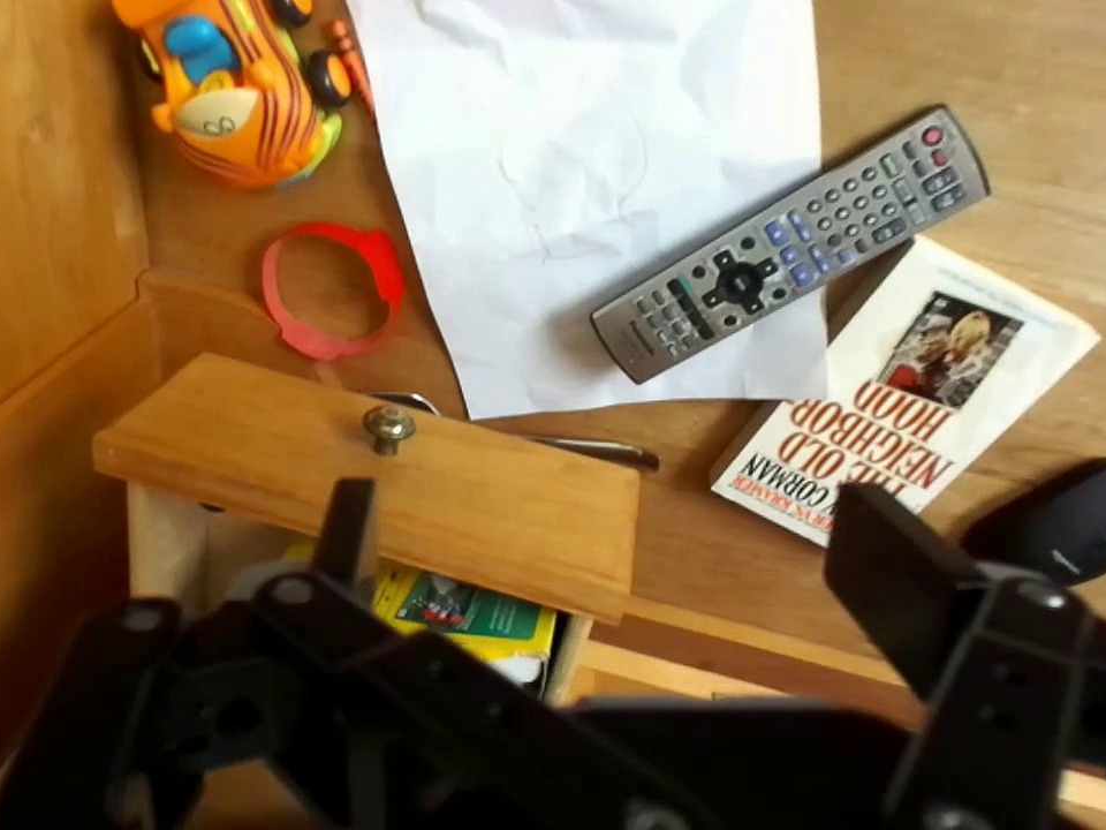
1. If image x increased to the left instead, would the x of the black mouse minus the x of the remote be positive or negative?
negative
2. If this image were projected onto a thin translucent screen, which side of the toy car would the remote seem to be on, left or right, to someone standing behind the screen?
left
3. Suppose the camera were aimed squarely at the book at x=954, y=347. Which way, right or left, should it pan to center the toy car?
left
4. Suppose a fan blew on the book from the side that faces the centre of the picture. Which way would it get pushed, right or left?
right
5. Would pulling the black mouse to the right bring it closer to the centre of the photo?
no
